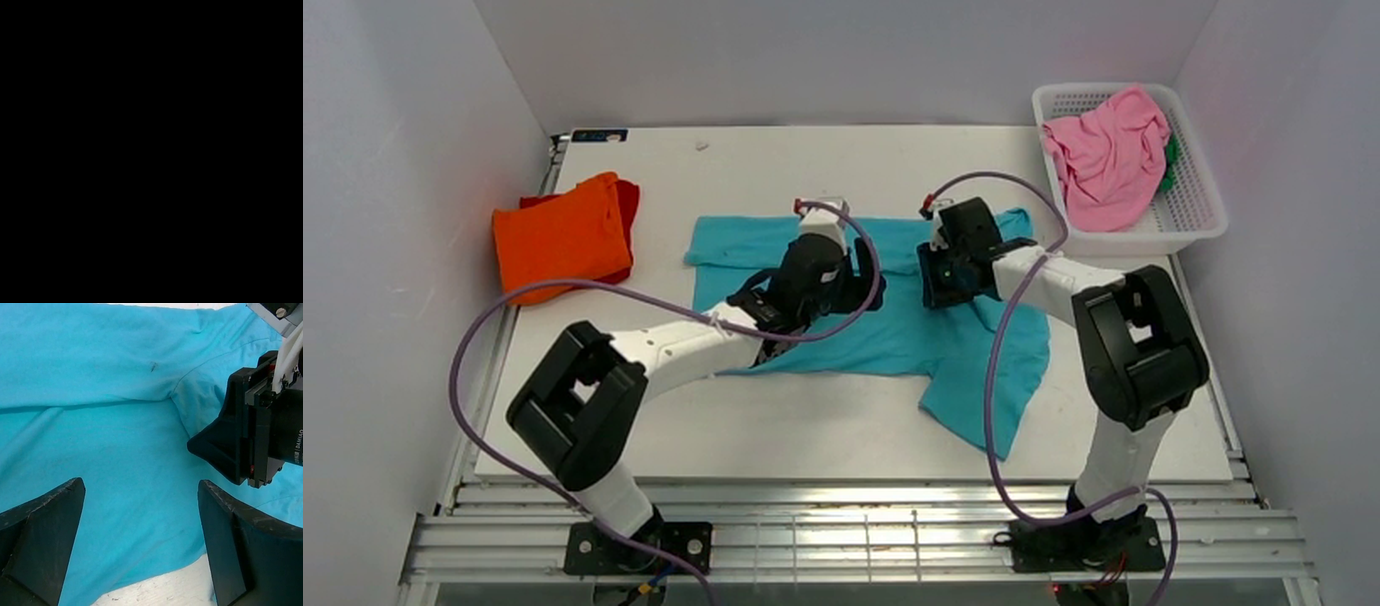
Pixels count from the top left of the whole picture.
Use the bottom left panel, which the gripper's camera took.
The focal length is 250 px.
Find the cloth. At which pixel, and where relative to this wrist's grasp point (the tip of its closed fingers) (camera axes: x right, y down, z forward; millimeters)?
[78, 416], offset (-66, -56, 99)

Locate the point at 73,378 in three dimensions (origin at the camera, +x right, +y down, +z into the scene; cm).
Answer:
(-7.8, -7.5, 24.7)

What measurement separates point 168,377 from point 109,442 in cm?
10.3

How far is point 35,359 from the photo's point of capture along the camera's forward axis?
9.27 inches

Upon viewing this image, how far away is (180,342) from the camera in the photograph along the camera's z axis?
30.6cm

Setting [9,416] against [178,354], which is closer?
[9,416]

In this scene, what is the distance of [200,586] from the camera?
27.3 cm

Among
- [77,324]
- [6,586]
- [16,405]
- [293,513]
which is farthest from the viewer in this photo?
[293,513]

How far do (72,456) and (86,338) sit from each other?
12.5 centimetres

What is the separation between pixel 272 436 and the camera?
18.2 centimetres

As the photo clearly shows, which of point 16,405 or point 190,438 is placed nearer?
point 16,405

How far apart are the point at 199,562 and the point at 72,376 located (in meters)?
0.241

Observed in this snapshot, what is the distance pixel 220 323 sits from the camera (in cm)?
33.6

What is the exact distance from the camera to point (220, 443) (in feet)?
0.764

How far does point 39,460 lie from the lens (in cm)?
22.9

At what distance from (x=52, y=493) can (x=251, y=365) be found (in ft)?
1.085

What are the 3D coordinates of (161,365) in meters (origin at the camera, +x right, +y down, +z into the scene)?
(0.011, -0.103, 0.288)

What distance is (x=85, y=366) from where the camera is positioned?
253 mm
